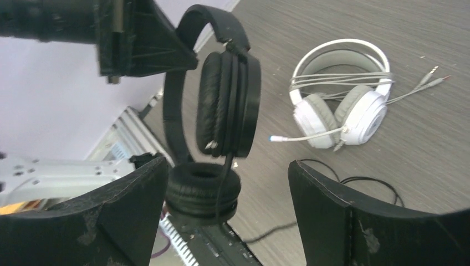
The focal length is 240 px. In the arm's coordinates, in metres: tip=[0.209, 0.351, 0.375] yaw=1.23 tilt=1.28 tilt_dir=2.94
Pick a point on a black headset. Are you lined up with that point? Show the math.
Black headset: at (201, 198)
Spot straight below the gripper: (309, 207)
Error right in the image ≈ -0.042 m
Error up in the image ≈ -0.014 m (measured in the arm's xy plane; from this camera angle, the point appears above the landing spot)
Image right, in the arm's axes = (cos(yaw), sin(yaw)) = (cos(1.23), sin(1.23)) = (0.334, 0.942)
Image up, in the arm's axes = (-sin(yaw), cos(yaw)) = (-0.942, 0.334)
Move = error right × image right + error up × image up = -0.042 × (0.334, 0.942) + (-0.014) × (-0.942, 0.334) = (-0.001, -0.044) m
Goal = tip + move = (0.209, 0.351) + (-0.001, -0.044) = (0.208, 0.307) m
Distance to move = √((-0.001)² + (-0.044)²) = 0.044 m
Lined up (within 0.02 m)? 0.044 ≥ 0.02, so no
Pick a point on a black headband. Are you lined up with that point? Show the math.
Black headband: at (201, 15)
Spot straight below the gripper: (309, 207)
Error right in the image ≈ -0.020 m
Error up in the image ≈ 0.125 m
Image right, in the arm's axes = (cos(yaw), sin(yaw)) = (cos(1.23), sin(1.23)) = (0.334, 0.942)
Image up, in the arm's axes = (-sin(yaw), cos(yaw)) = (-0.942, 0.334)
Move = error right × image right + error up × image up = -0.020 × (0.334, 0.942) + 0.125 × (-0.942, 0.334) = (-0.124, 0.023) m
Goal = tip + move = (0.209, 0.351) + (-0.124, 0.023) = (0.085, 0.374) m
Distance to move = √((-0.124)² + 0.023²) = 0.126 m
Lined up (within 0.02 m)? 0.126 ≥ 0.02, so no
